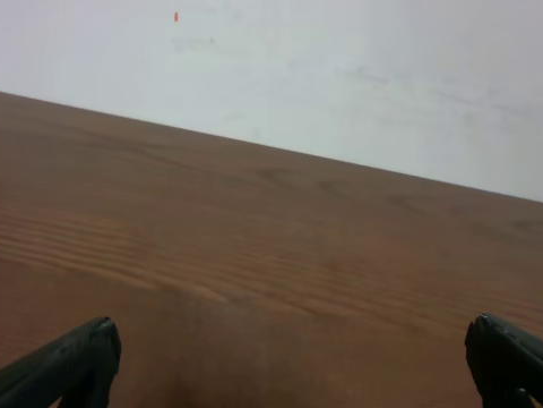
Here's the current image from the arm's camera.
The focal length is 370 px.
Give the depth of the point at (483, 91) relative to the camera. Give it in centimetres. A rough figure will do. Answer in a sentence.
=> The distance between the camera and the point at (483, 91) comes out to 53 cm.
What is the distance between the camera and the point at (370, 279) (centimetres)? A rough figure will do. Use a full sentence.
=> Seen from the camera, the point at (370, 279) lies at a depth of 37 cm.
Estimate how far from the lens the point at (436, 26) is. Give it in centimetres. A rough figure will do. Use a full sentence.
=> The distance between the lens and the point at (436, 26) is 50 cm.
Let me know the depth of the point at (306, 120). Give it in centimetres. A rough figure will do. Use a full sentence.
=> The z-distance from the camera to the point at (306, 120) is 58 cm.
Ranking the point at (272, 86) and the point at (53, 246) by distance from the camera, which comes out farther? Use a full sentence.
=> From the camera's viewpoint, the farther of the point at (272, 86) and the point at (53, 246) is the point at (272, 86).
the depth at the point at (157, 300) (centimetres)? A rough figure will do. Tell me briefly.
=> The point at (157, 300) sits 31 cm from the camera.
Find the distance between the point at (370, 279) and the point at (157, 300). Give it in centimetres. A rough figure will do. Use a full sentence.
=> The estimated distance from the point at (157, 300) to the point at (370, 279) is 21 cm.
